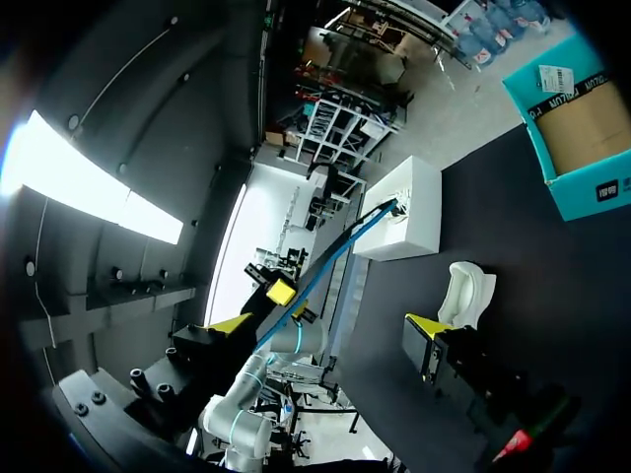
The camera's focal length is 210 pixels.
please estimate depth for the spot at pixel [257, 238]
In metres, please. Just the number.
4.76
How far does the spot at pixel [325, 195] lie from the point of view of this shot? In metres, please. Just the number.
3.55
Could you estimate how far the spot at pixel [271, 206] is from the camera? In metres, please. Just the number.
4.91
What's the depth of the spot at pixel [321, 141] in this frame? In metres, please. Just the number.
3.83
